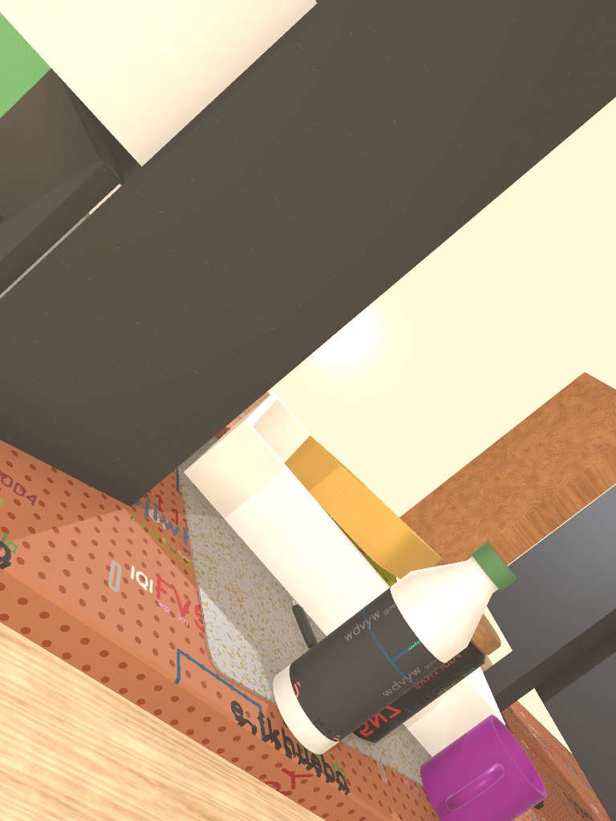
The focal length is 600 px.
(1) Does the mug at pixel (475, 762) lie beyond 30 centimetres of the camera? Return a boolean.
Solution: true
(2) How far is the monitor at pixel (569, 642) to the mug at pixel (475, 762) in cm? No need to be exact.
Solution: I get 38 centimetres.
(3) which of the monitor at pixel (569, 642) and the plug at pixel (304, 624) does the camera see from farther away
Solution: I'd go with the monitor.
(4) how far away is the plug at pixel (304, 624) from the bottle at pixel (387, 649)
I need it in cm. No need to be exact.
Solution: About 15 centimetres apart.
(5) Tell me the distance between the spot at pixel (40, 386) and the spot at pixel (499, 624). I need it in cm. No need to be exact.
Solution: roughly 87 centimetres
